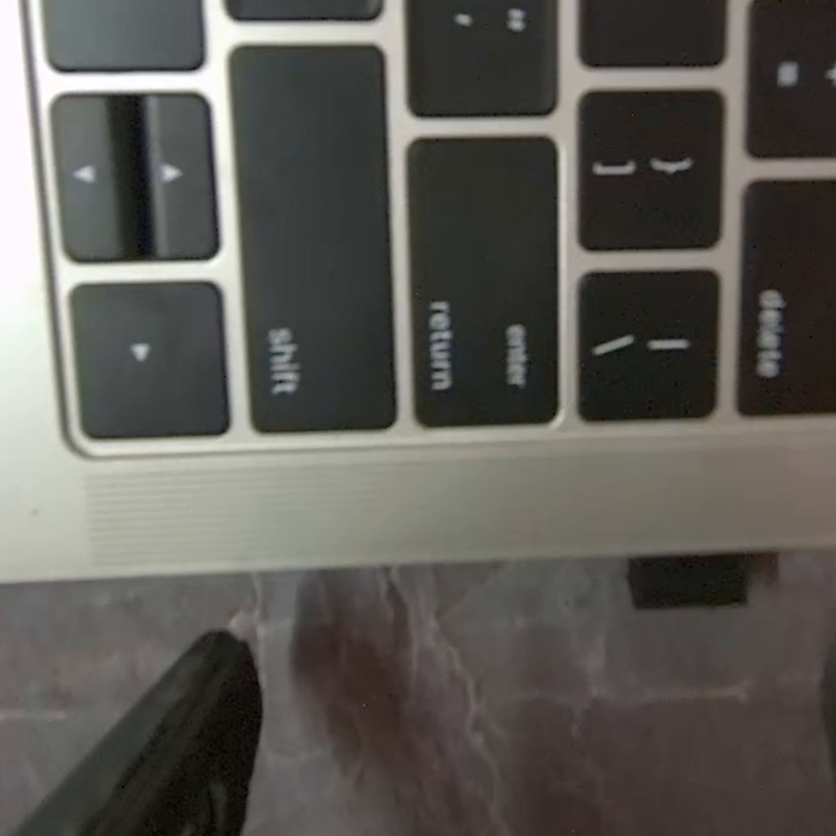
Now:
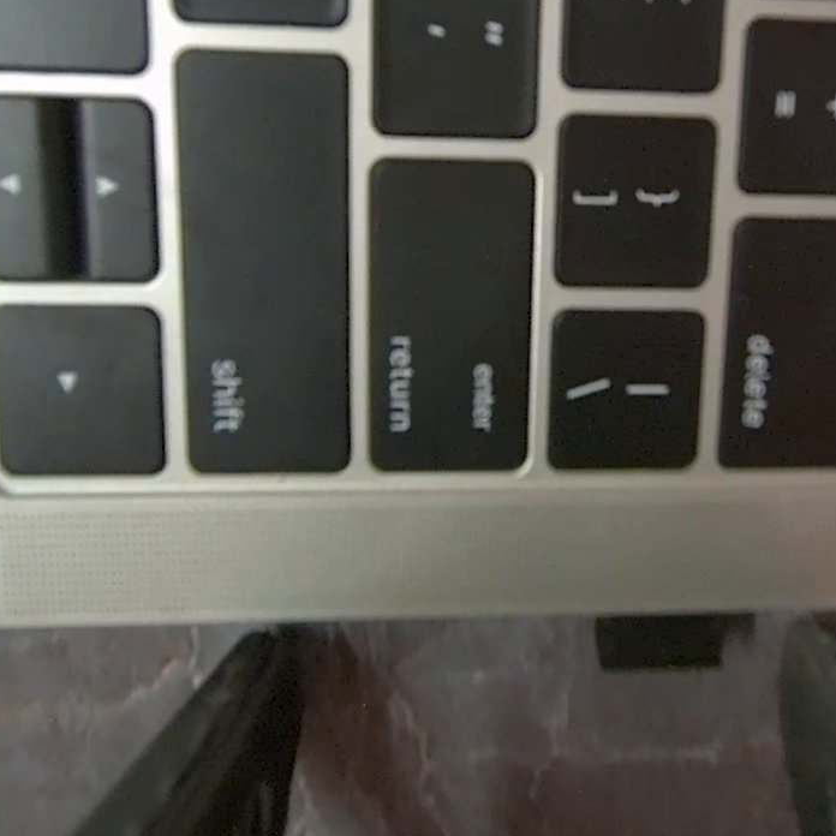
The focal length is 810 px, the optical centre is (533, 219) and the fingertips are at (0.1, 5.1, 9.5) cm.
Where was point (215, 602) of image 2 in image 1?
[278, 552]
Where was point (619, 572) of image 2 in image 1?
[648, 516]
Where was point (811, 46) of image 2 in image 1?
[810, 19]
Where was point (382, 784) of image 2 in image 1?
[432, 726]
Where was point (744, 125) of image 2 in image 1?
[749, 95]
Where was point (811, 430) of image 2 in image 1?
[823, 378]
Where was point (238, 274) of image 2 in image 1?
[291, 249]
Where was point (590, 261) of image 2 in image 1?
[611, 226]
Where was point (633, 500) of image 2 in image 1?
[659, 448]
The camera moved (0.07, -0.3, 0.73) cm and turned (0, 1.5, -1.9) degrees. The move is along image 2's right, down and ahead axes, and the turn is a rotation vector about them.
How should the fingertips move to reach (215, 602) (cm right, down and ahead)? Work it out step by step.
Match in image 1: (278, 552)
Lens distortion: small
With the camera's turn undone = (278, 552) rotated by (0, -1.5, 1.9) degrees = (243, 546)
Parallax in y = 546 - 602 = -56 px
Pixels from centre = 546 - 219 = 327 px
Depth = (focal length × move down - pixels from centre × move ahead) / parallax = (810 × (-0.3) - 327 × 0.73) / (-56) = (-243 - 238.71) / (-56) = -481.71 / (-56) = 8.6 cm
Right of the camera ≈ -3.4 cm
Down from the camera ≈ 3.8 cm
Offset = (right, down, depth) - fingertips = (-3.4, 3.8, 8.6) - (0.1, 5.1, 9.5) = (-3.5, -1.3, -0.9) cm
Between the fingers? maybe
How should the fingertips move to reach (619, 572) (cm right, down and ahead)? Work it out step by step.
Match in image 1: (648, 516)
Lens distortion: small
With the camera's turn undone = (648, 516) rotated by (0, -1.5, 1.9) degrees = (617, 518)
Parallax in y = 518 - 572 = -54 px
Pixels from centre = 518 - 219 = 299 px
Depth = (focal length × move down - pixels from centre × move ahead) / parallax = (810 × (-0.3) - 299 × 0.73) / (-54) = (-243 - 218.27) / (-54) = -461.27 / (-54) = 8.5 cm
Right of the camera ≈ 0.9 cm
Down from the camera ≈ 3.5 cm
Offset = (right, down, depth) - fingertips = (0.9, 3.5, 8.5) - (0.1, 5.1, 9.5) = (0.8, -1.6, -1.0) cm
Between the fingers? no
